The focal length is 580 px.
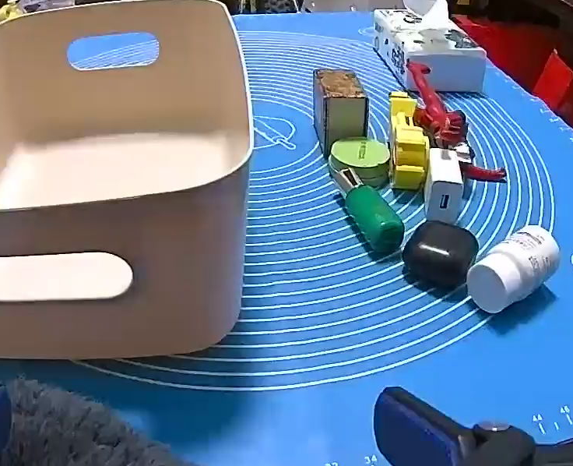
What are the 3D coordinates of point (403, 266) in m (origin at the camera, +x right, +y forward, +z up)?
(0.078, 0.381, -0.021)

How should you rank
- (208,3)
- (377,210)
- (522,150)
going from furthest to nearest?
(522,150) → (208,3) → (377,210)

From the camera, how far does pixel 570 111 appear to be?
101.1cm

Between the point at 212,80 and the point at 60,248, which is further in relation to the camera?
the point at 212,80

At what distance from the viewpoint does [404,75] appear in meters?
0.59

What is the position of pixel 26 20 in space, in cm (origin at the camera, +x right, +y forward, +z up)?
(-21.7, 43.7, 18.5)

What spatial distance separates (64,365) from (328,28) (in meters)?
0.60

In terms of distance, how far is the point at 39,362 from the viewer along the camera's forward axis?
300mm

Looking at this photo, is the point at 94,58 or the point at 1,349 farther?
the point at 94,58

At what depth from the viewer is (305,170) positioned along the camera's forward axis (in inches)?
18.36

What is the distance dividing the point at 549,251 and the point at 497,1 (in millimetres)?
1284

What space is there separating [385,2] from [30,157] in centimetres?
148.1

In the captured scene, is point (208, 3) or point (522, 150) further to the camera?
point (522, 150)

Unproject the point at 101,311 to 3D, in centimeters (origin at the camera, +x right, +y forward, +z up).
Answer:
(-8.9, 27.0, -3.8)

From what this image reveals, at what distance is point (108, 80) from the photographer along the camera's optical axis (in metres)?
0.48

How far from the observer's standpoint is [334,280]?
367 mm

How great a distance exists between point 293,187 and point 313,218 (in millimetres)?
41

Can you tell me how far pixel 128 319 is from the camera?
0.905 ft

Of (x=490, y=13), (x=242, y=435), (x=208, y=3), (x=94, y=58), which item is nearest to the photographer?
(x=242, y=435)

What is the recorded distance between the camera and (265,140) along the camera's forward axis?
0.51 metres

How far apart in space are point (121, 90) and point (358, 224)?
0.25 metres

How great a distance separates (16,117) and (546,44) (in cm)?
116.1

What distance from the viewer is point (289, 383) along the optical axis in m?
0.30
